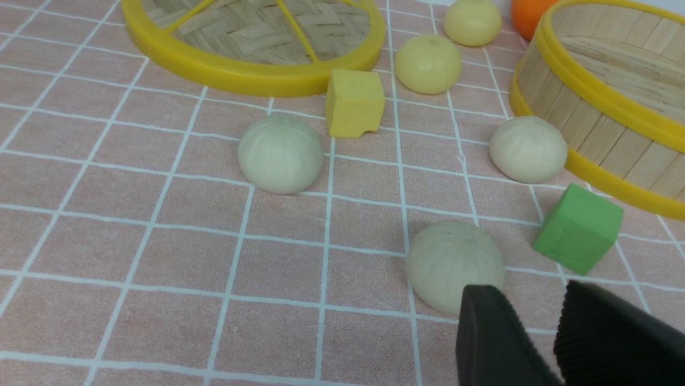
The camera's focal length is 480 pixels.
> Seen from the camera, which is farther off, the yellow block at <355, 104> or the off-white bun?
The yellow block, it's more distant.
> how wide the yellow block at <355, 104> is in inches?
1.7 inches, roughly.
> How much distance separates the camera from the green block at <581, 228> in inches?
11.3 inches or so.
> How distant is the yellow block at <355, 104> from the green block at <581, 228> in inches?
Around 6.4 inches.
